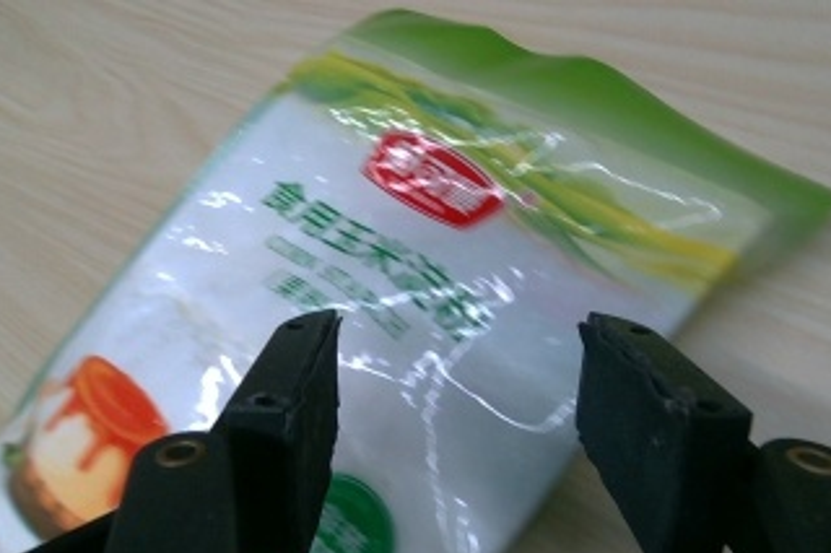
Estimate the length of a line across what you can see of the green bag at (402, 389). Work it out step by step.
True span ≈ 12.2 cm
Edges: (192, 184), (531, 516)
Apparent span = sqrt((531 - 192)^2 + (516 - 184)^2) = 474 px
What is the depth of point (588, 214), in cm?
13.4
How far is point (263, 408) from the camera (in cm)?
6.9
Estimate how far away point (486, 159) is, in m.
0.142
